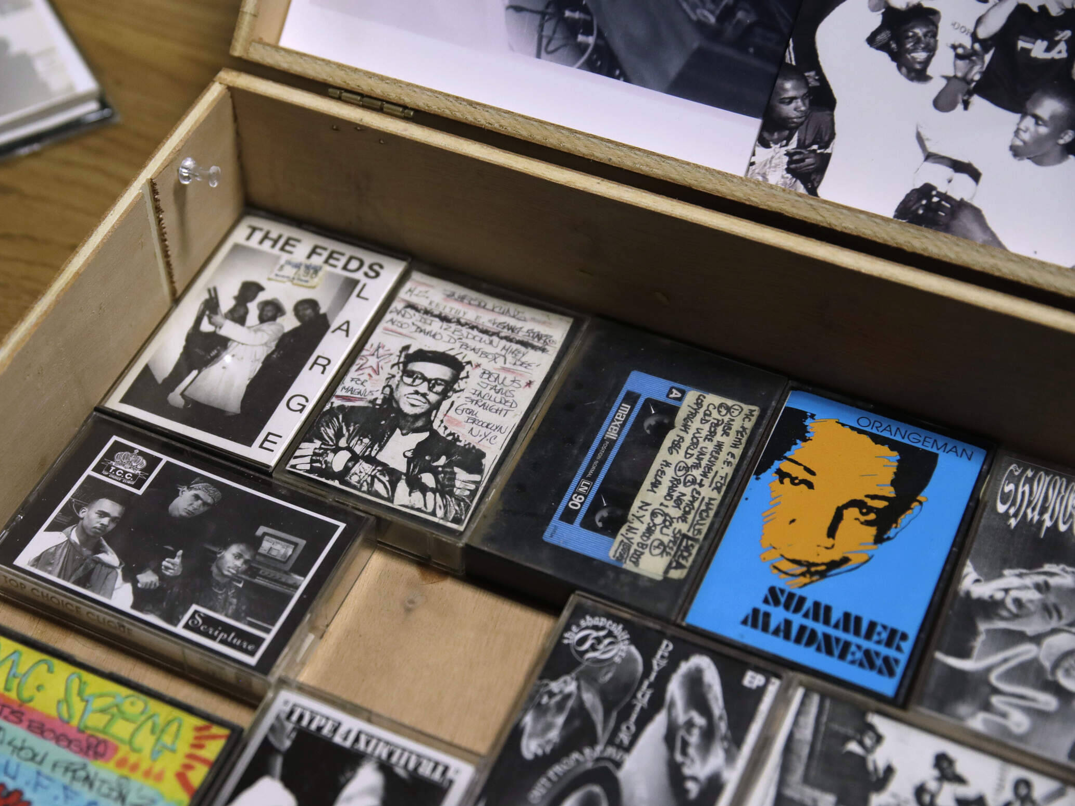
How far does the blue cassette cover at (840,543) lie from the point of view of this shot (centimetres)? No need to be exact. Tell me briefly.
Looks like 49 cm.

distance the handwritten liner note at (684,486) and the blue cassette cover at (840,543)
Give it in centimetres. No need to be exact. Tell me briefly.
approx 5 cm

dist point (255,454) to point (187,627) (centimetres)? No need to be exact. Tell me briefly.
The distance is about 6 cm.

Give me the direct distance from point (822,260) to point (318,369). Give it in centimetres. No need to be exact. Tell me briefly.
They're about 16 cm apart.

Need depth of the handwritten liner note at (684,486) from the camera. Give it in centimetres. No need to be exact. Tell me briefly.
Looks like 50 cm.

